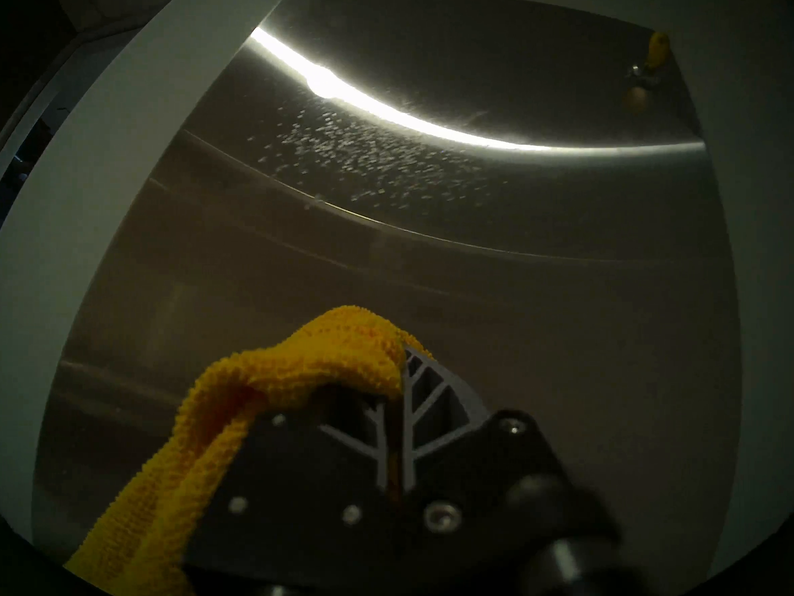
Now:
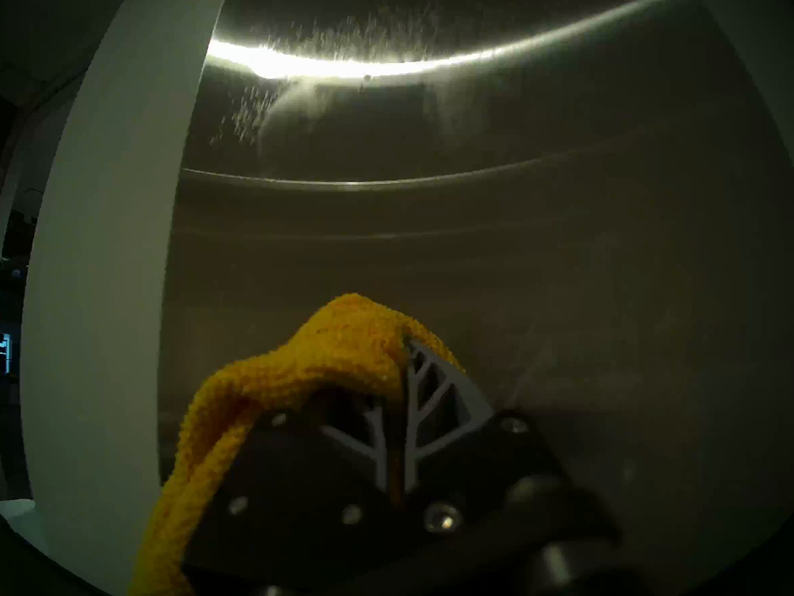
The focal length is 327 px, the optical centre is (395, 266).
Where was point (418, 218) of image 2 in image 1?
hidden
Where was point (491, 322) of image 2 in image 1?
hidden
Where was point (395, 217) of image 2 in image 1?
hidden
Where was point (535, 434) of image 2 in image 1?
on the gripper
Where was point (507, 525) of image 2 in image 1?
on the gripper
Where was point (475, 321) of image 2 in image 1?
hidden
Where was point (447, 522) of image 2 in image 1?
on the gripper
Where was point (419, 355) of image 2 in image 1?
on the gripper
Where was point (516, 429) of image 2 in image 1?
on the gripper
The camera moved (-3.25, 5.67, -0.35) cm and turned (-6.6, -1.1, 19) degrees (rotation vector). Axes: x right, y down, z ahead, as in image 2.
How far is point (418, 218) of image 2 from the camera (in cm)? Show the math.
In image 1: hidden, so can't triangulate
Depth by eye ≈ 12.9 cm
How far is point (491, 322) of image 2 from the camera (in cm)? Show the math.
In image 1: hidden, so can't triangulate
Depth by eye ≈ 11.4 cm
